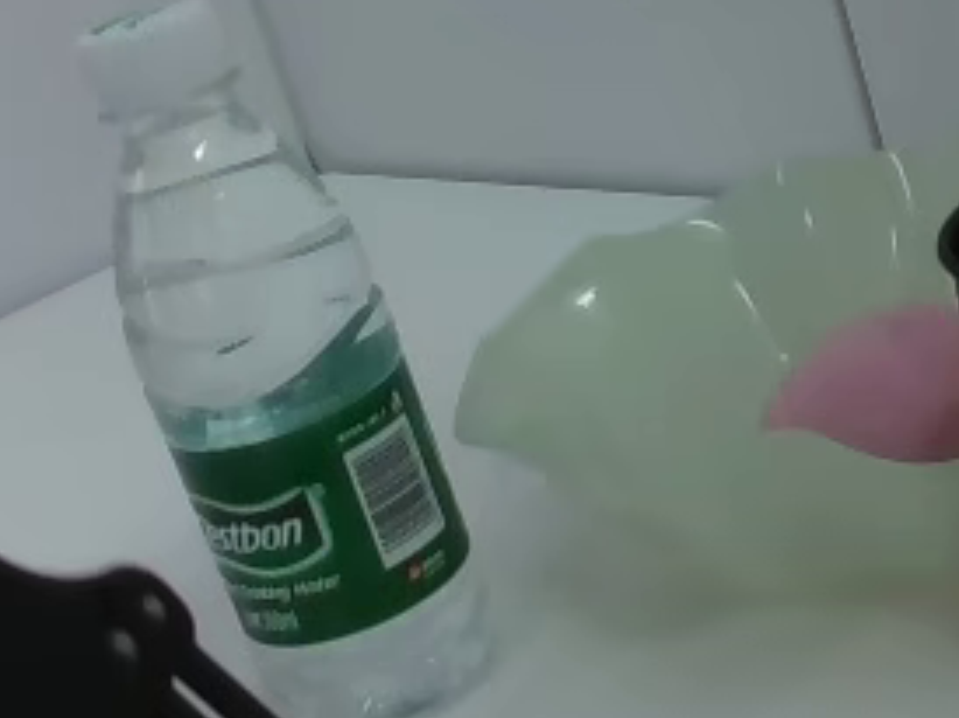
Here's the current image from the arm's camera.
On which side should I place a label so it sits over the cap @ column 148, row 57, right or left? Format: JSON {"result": "left"}
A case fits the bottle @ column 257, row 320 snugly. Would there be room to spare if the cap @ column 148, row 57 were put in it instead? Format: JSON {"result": "yes"}
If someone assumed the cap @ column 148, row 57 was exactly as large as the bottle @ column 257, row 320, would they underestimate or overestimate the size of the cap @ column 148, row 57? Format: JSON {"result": "overestimate"}
